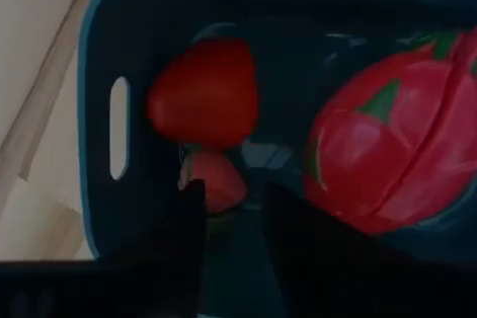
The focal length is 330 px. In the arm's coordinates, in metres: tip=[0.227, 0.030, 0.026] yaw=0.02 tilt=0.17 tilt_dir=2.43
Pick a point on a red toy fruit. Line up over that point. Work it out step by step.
Red toy fruit: at (203, 96)
Going straight down, the gripper lands at: (235, 185)
Error right in the image ≈ -0.011 m
Error up in the image ≈ 0.033 m
Image right, in the arm's axes = (cos(yaw), sin(yaw)) = (cos(0.02), sin(0.02)) = (1.000, 0.020)
Image up, in the arm's axes = (-sin(yaw), cos(yaw)) = (-0.020, 1.000)
Move = error right × image right + error up × image up = -0.011 × (1.000, 0.020) + 0.033 × (-0.020, 1.000) = (-0.012, 0.033) m
Target = tip + move = (0.227, 0.030) + (-0.012, 0.033) = (0.215, 0.063) m
Distance to move = √((-0.012)² + 0.033²) = 0.035 m
Already lined up (within 0.02 m)? 0.035 ≥ 0.02, so no
